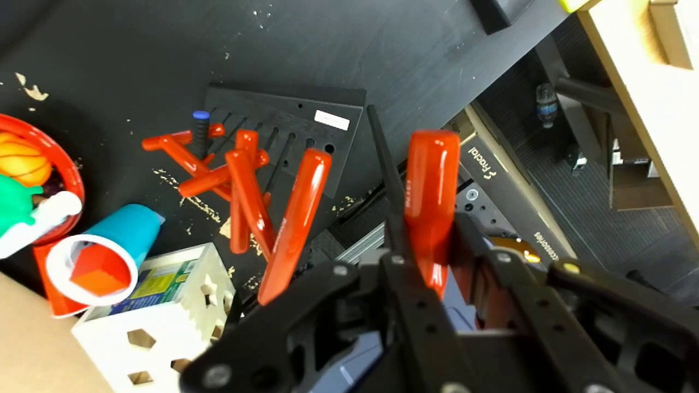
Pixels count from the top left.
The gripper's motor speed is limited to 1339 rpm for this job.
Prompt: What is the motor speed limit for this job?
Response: The motor speed limit is 1339 rpm.

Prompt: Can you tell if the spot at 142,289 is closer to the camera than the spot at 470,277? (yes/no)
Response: no

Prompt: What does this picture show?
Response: A black gripper reaches over a dark table with red-handled tools at a slotted black rack, a blue cup, a white box with cut-out holes and a red bowl of colourful items.

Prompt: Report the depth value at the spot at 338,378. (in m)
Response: 0.563

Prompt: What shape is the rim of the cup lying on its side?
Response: The rim of the cup is round.

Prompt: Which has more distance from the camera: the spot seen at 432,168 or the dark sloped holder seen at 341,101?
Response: dark sloped holder

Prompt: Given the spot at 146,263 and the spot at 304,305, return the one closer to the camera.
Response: spot at 304,305

